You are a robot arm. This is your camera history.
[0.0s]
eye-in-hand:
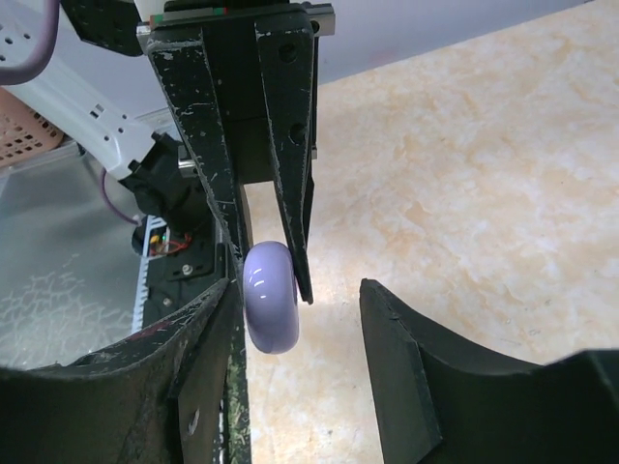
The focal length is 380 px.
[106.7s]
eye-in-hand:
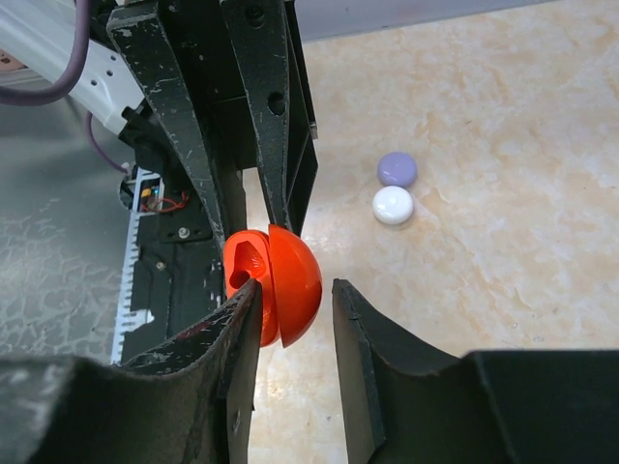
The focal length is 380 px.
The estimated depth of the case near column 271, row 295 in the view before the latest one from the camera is 14.7 cm.
